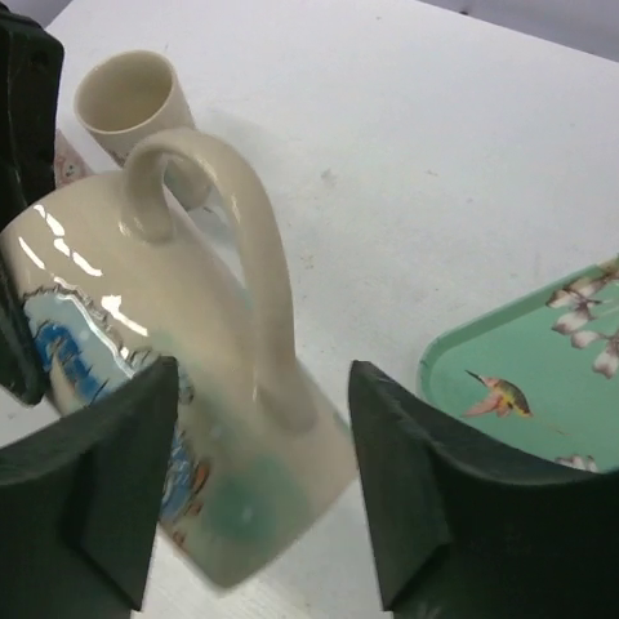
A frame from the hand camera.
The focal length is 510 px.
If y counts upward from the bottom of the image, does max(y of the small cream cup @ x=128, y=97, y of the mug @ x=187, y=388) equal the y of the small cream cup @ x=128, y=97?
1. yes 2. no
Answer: 1
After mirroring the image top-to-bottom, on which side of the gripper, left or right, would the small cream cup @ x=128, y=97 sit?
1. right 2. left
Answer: 2
